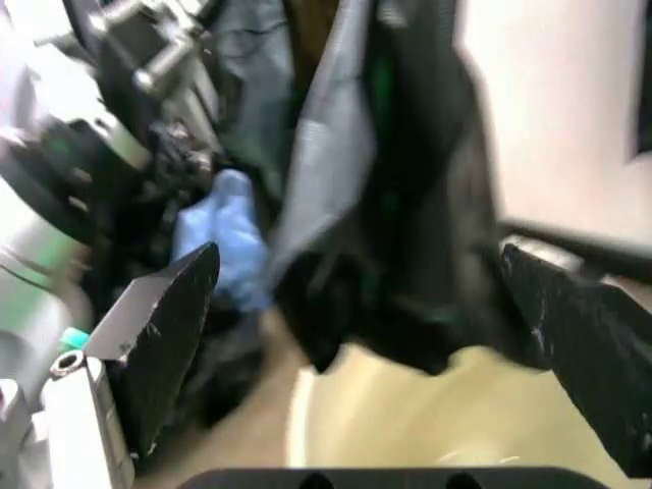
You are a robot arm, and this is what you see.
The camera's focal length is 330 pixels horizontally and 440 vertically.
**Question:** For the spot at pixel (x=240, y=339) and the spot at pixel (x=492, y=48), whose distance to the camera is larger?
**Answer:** spot at pixel (x=240, y=339)

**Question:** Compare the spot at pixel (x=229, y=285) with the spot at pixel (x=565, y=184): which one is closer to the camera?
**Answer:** spot at pixel (x=565, y=184)

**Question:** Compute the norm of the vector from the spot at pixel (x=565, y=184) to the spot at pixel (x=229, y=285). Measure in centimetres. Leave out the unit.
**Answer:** 66.9

